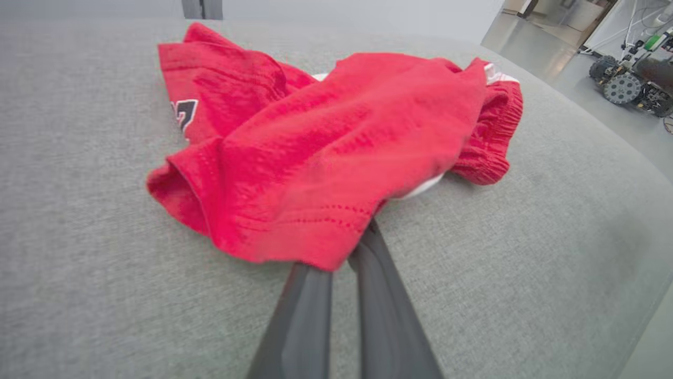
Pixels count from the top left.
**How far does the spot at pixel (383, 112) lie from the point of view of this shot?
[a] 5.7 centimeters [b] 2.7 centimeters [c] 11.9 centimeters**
[c]

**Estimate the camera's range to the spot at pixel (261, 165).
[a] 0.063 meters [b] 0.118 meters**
[b]

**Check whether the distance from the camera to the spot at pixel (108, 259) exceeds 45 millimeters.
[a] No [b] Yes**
[b]

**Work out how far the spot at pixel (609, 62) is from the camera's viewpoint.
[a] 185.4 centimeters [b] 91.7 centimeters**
[a]

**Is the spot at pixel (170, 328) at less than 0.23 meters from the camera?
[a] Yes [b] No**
[a]

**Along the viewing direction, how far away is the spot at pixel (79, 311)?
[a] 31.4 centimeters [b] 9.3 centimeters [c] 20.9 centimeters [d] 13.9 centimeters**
[b]

